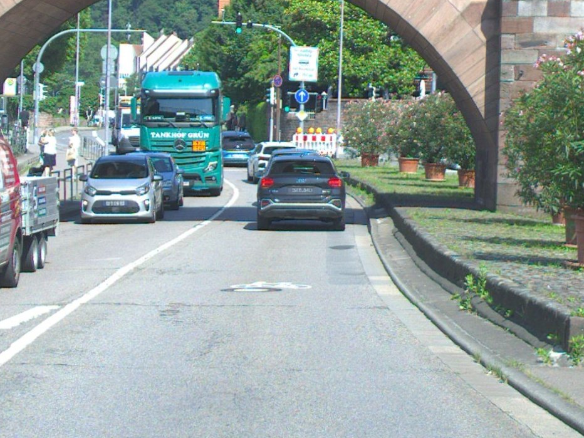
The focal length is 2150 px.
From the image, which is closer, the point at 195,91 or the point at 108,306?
the point at 108,306

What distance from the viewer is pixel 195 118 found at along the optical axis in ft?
209

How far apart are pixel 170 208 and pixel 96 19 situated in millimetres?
6094

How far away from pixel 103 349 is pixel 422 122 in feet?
191

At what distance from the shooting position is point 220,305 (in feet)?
74.6

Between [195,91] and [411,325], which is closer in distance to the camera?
[411,325]

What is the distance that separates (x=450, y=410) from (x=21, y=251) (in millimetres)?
11992

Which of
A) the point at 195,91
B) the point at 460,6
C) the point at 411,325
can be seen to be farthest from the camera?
the point at 195,91

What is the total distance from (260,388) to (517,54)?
2848 cm

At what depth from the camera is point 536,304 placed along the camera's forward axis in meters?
19.2

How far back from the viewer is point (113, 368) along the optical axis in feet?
53.5

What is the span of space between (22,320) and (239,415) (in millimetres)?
7341

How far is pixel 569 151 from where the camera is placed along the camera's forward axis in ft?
81.5

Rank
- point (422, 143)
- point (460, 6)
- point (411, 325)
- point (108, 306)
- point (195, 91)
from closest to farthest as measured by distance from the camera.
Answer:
point (411, 325) → point (108, 306) → point (460, 6) → point (195, 91) → point (422, 143)

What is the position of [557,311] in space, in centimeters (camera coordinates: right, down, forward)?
(223, 77, 1810)

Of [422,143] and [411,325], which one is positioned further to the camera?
[422,143]

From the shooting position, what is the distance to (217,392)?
1479 centimetres

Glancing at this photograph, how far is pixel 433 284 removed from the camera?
2572 cm

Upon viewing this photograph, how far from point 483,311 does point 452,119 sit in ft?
137

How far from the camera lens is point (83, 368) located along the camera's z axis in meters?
16.2

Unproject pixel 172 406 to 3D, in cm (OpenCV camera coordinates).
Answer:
(-79, 122, 1403)

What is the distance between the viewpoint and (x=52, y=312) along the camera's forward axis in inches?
845

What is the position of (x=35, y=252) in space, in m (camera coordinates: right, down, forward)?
(-3.13, 0.40, 26.18)
